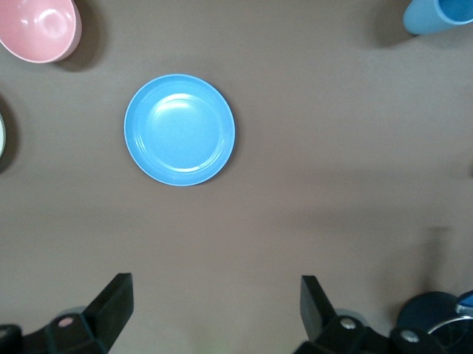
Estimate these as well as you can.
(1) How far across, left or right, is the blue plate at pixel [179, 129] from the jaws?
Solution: Left: 9.3 centimetres
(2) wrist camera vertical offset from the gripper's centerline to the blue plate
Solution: Up: 10.7 centimetres
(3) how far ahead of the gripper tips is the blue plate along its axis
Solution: ~37.7 centimetres
